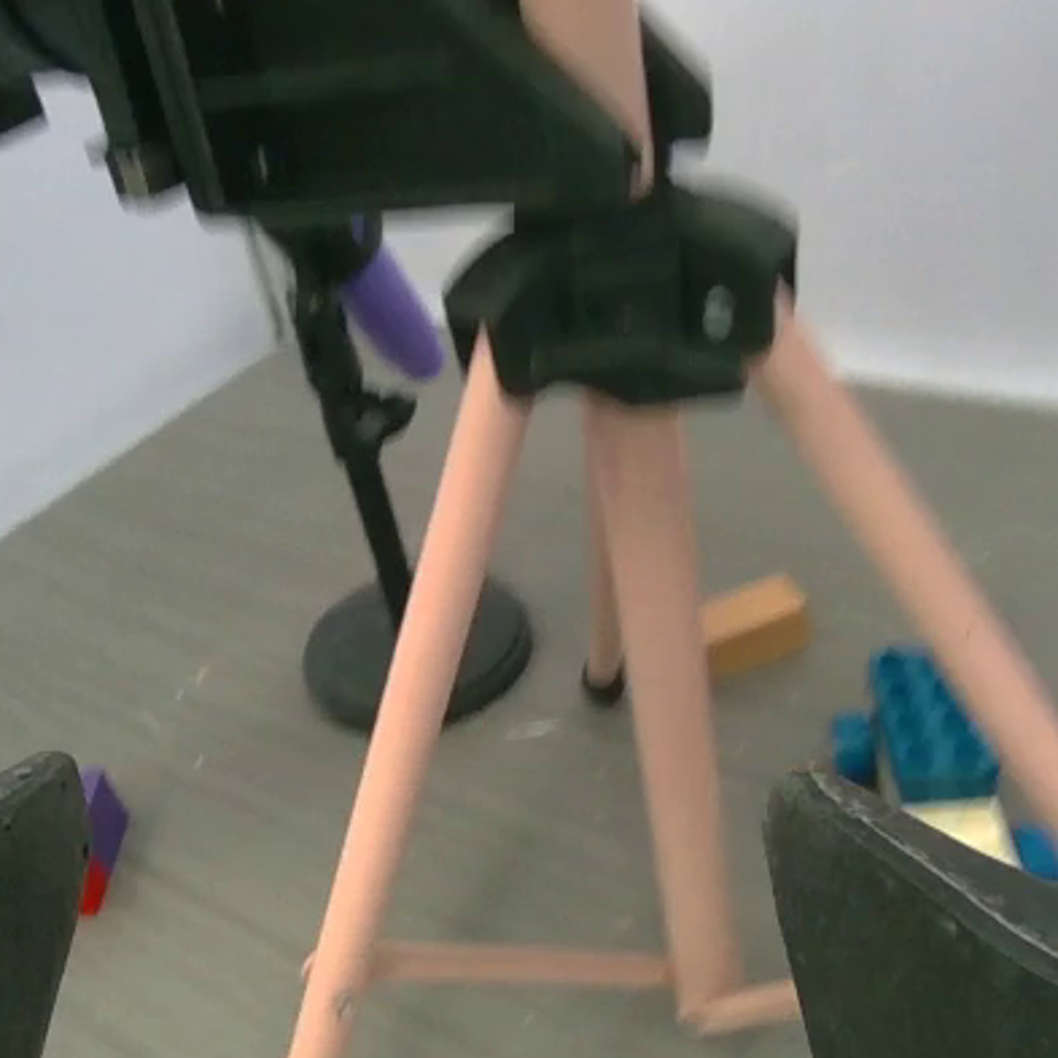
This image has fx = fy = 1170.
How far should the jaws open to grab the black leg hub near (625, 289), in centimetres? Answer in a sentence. The estimated width of the black leg hub near (625, 289) is 3.4 centimetres.
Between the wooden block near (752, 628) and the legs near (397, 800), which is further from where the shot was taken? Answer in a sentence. Comparing how far the legs near (397, 800) and the wooden block near (752, 628) are from the camera, the farther is the wooden block.
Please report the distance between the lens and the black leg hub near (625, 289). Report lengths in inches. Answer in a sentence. In this image, the depth of the black leg hub near (625, 289) is roughly 8.0 inches.
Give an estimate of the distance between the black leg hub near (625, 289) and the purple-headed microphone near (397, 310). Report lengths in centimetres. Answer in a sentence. The actual distance between the black leg hub near (625, 289) and the purple-headed microphone near (397, 310) is close to 32.1 centimetres.
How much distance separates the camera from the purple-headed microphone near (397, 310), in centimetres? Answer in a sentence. In camera coordinates, the purple-headed microphone near (397, 310) has a depth of 50.9 centimetres.
